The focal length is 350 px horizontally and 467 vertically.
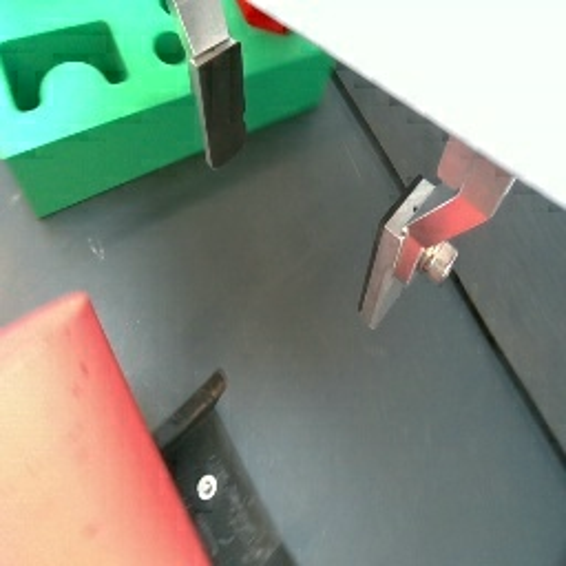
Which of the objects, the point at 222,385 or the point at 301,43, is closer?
the point at 222,385

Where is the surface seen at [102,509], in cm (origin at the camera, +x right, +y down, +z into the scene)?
(-5.4, 5.3, 10.6)

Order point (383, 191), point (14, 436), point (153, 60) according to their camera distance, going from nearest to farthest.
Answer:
point (14, 436), point (153, 60), point (383, 191)

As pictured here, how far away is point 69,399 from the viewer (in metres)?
0.098

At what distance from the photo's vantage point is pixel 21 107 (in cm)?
21.9

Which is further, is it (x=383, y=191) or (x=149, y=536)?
(x=383, y=191)

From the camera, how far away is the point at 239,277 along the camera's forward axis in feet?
0.795

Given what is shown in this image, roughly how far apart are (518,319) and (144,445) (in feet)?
0.916

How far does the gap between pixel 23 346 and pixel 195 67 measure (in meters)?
0.096

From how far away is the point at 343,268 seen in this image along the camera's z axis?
26.7cm

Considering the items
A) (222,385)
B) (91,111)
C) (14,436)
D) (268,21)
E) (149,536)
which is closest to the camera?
(14,436)

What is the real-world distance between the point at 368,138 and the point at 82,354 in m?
0.276

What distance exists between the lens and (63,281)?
21.2 cm

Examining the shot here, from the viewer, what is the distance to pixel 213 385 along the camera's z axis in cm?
14.8

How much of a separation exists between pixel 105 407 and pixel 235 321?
0.129m

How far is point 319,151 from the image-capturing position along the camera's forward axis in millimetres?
292

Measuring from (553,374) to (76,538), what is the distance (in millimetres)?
315

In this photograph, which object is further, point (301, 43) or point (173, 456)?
point (301, 43)

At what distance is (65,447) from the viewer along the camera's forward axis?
98 mm

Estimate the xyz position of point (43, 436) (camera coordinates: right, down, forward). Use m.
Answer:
(-0.064, 0.032, 0.094)

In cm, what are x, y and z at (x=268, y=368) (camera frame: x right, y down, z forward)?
(-0.5, 4.3, 23.0)

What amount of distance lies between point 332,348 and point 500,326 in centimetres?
14.3

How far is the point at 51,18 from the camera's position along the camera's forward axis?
20.2 centimetres
